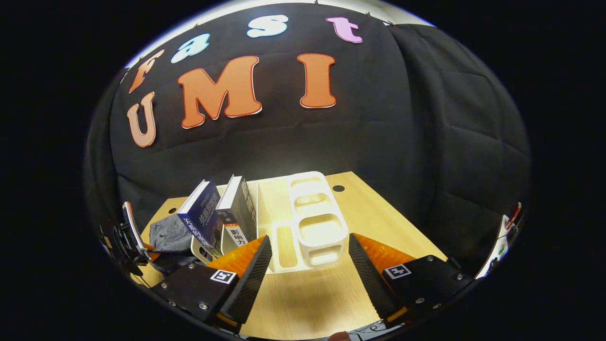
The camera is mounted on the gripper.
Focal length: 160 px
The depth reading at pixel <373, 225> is 42.4 cm.
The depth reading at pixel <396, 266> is 6.5 cm.
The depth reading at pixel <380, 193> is 84.0 cm.
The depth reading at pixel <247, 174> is 66.2 cm.
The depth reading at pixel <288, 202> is 43.7 cm.
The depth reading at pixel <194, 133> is 47.9 cm.
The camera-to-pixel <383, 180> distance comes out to 79.0 cm.
